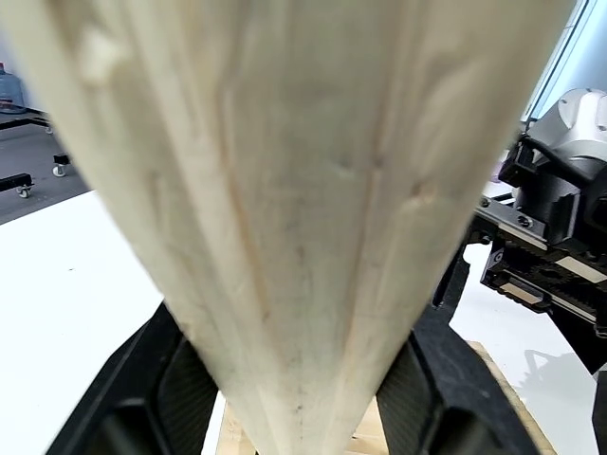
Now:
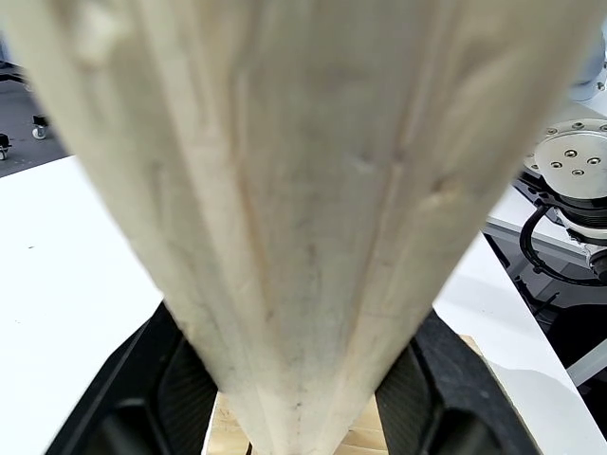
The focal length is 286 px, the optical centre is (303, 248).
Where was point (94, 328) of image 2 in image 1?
hidden
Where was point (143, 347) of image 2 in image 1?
on the gripper
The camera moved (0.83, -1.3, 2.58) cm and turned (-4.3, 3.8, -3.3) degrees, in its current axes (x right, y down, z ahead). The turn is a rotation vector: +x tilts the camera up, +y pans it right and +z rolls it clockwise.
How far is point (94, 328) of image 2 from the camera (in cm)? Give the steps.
Same point in image 1: hidden, so can't triangulate
Depth by eye: about 24.0 cm
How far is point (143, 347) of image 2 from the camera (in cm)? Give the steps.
Same point in image 1: it moves with the camera, so can't triangulate
Depth by eye: about 5.6 cm
